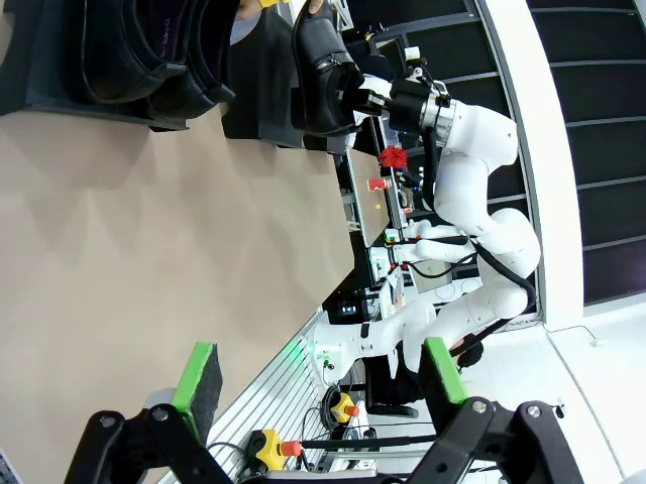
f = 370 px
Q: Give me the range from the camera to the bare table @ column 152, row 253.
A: ~394 mm.
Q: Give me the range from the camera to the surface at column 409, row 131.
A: ~603 mm.
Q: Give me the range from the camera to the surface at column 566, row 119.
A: ~3610 mm.
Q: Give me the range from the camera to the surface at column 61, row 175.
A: ~280 mm.
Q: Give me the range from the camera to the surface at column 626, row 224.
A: ~3571 mm.
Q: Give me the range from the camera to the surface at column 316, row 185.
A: ~1032 mm.
